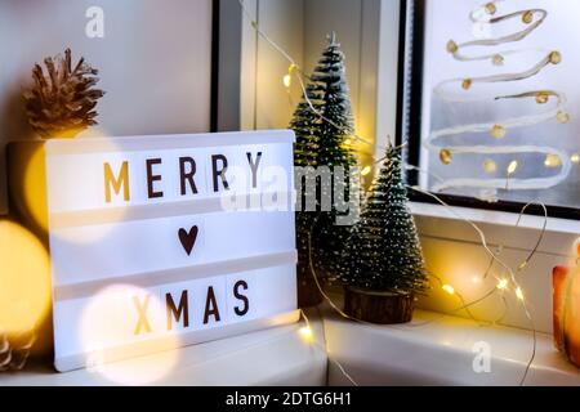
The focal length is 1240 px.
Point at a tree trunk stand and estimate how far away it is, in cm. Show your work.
Location: (378, 305)
Opposite edges: (344, 301), (411, 310)
Size in pixels = sqrt((411 - 344)^2 + (310 - 301)^2) = 68 px
Physical size: about 6.1 cm
Depth = focal length * physical size / size in pixels = 1240 * 6.1 / 68 = 111.2 cm
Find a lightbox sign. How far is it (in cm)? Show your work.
Location: (166, 240)
Opposite edges: (53, 263), (293, 214)
Size in pixels = sqrt((293 - 53)^2 + (263 - 214)^2) = 245 px
Physical size: about 20.4 cm
Depth = focal length * physical size / size in pixels = 1240 * 20.4 / 245 = 103.2 cm
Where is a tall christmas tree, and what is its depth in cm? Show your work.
Location: (330, 155)
Opposite edges: (315, 301), (333, 34)
Size in pixels = sqrt((333 - 315)^2 + (301 - 34)^2) = 268 px
Physical size: about 24.7 cm
Depth = focal length * physical size / size in pixels = 1240 * 24.7 / 268 = 114.3 cm
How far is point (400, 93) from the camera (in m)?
1.218
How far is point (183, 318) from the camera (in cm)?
104.4
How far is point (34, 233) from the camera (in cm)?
99.3
